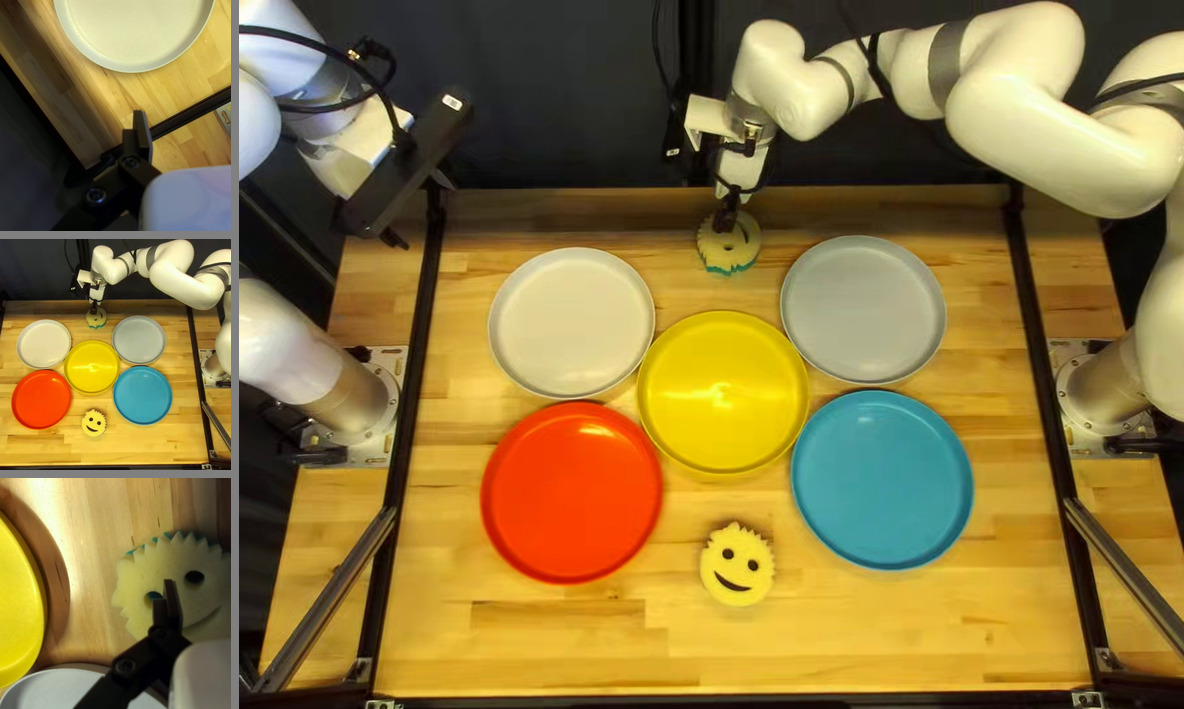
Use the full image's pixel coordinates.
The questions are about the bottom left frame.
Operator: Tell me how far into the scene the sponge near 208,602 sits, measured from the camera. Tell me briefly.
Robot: About 165 mm.
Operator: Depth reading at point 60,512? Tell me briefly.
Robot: Depth: 206 mm.
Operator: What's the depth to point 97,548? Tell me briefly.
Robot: Around 209 mm.
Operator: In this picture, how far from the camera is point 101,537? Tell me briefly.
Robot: I'd say 205 mm.
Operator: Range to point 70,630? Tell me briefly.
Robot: Maybe 252 mm.
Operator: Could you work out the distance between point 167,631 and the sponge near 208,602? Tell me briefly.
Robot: Straight line: 80 mm.
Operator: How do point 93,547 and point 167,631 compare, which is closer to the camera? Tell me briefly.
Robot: I'd say point 167,631.
